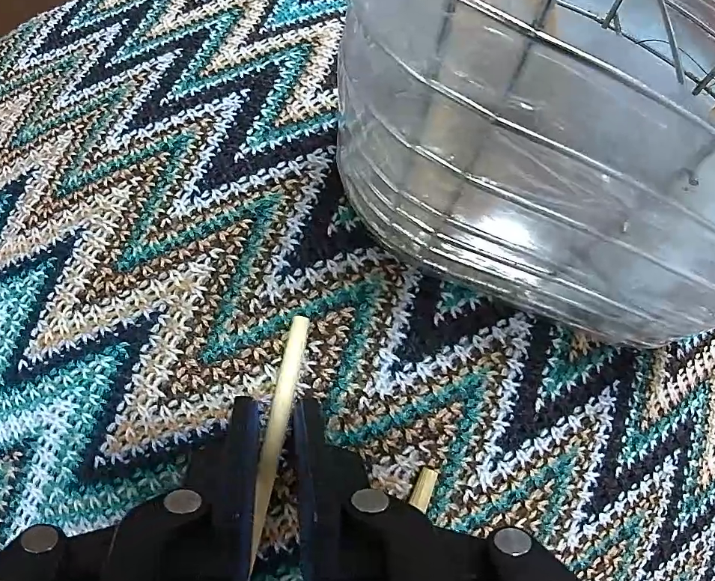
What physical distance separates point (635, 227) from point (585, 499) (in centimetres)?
8.8

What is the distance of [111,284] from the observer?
124 millimetres

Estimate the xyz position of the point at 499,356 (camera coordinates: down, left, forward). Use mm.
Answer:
(19, -41, 129)

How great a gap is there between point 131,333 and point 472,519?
11.0 cm

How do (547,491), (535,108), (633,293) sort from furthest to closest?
(547,491), (633,293), (535,108)

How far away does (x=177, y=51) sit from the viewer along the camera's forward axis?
0.156 m

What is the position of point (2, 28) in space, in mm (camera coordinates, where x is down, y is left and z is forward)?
(-163, 205, 183)

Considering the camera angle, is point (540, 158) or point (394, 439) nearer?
point (540, 158)

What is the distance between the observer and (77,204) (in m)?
0.131

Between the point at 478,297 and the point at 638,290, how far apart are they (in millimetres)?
51

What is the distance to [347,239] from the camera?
13.6cm

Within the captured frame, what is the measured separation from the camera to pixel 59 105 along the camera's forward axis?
144 mm

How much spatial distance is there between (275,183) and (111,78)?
86mm

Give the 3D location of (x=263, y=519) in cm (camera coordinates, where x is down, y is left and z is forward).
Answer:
(5.9, 2.2, 10.7)

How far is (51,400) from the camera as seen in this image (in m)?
0.111

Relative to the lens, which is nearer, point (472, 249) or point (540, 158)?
point (540, 158)

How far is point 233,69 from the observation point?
0.154 metres

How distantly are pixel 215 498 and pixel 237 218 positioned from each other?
8.4 centimetres

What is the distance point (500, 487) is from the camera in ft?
0.385

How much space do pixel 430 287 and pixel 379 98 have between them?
6.4 cm

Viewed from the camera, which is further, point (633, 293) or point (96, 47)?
point (96, 47)

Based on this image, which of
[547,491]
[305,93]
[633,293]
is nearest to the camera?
[633,293]

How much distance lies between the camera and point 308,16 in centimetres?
16.7
